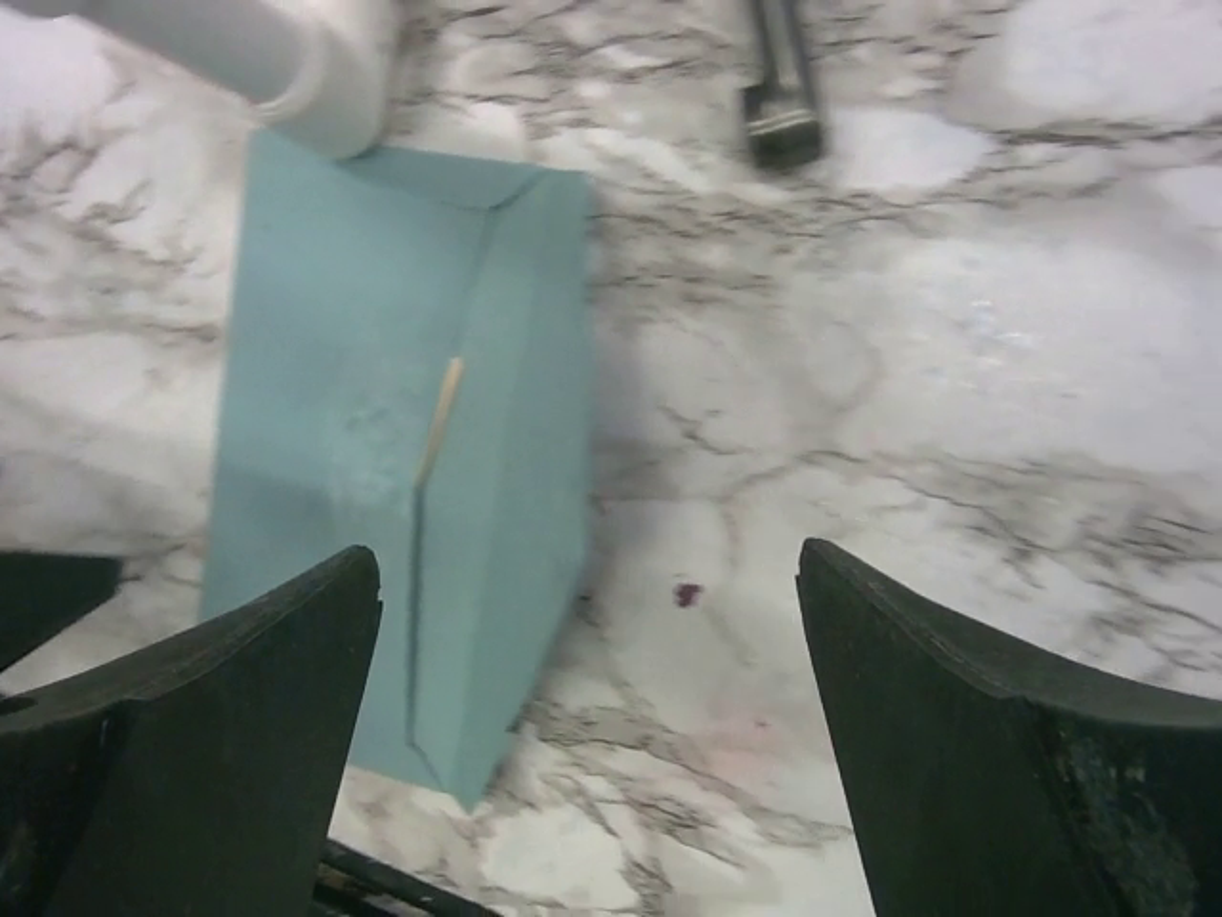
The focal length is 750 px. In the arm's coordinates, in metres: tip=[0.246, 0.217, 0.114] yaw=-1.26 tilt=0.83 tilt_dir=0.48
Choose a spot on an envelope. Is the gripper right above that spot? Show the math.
Envelope: pixel (409, 400)
Where the gripper would land: (659, 507)
Gap right in the image: about -0.086 m
Gap up in the image: about 0.037 m
Image right, in the arm's axes = (cos(yaw), sin(yaw)) = (cos(-1.26), sin(-1.26)) = (0.306, -0.952)
Image up, in the arm's axes = (-sin(yaw), cos(yaw)) = (0.952, 0.306)
Move = gap right * image right + gap up * image up = -0.086 * (0.306, -0.952) + 0.037 * (0.952, 0.306) = (0.009, 0.093) m
Target = tip + move = (0.246, 0.217) + (0.009, 0.093) = (0.255, 0.310) m
Length of the move = sqrt(0.009^2 + 0.093^2) = 0.093 m
Lined up (within 0.02 m)? 0.093 >= 0.02, so no
